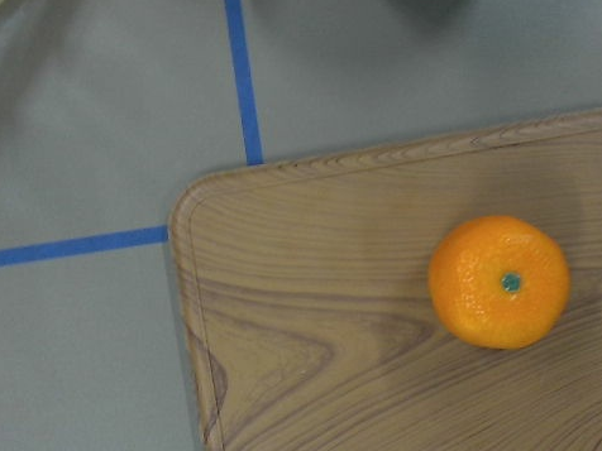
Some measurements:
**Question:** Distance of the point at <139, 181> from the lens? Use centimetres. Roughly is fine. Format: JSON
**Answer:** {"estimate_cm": 36}

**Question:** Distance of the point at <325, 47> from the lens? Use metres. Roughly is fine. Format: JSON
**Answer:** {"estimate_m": 0.37}

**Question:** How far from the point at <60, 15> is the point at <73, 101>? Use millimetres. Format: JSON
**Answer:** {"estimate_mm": 55}

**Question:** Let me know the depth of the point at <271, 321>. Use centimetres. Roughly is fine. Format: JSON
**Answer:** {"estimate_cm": 35}

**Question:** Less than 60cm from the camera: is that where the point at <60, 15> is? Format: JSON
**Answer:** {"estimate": true}

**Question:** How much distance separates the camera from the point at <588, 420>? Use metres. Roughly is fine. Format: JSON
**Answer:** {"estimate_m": 0.34}

